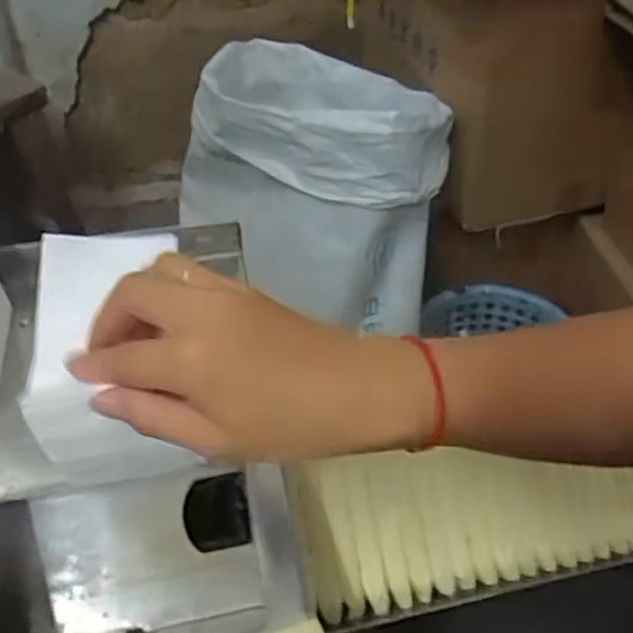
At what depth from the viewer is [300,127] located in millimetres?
791

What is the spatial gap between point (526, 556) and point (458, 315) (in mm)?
767

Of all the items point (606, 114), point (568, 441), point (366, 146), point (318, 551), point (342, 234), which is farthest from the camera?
point (606, 114)

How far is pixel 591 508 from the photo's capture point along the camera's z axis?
461mm

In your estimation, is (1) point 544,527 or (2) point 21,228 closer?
(1) point 544,527

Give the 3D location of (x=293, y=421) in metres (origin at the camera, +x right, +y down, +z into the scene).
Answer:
(-0.009, 0.041, 0.283)

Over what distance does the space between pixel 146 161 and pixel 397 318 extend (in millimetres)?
1038

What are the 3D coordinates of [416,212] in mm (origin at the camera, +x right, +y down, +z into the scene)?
(128, -135, 867)

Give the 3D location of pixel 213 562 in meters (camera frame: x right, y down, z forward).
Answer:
(-0.071, 0.165, 0.497)

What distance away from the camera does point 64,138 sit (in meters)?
1.611

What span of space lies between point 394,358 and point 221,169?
0.733 m

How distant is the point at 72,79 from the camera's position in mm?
1531

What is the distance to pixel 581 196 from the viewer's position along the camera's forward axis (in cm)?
111.2

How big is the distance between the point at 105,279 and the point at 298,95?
81.0 cm

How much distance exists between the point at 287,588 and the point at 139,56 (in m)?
1.495

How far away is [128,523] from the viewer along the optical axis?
48.6cm

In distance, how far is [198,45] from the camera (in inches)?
63.21

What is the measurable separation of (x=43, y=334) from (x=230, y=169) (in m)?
0.669

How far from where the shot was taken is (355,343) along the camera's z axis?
0.983 ft

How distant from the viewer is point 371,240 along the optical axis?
2.904 ft

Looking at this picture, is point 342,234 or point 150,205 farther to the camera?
point 150,205

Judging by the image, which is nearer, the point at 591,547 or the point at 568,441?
the point at 568,441

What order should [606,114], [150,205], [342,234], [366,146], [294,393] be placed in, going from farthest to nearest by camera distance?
[150,205], [606,114], [342,234], [366,146], [294,393]
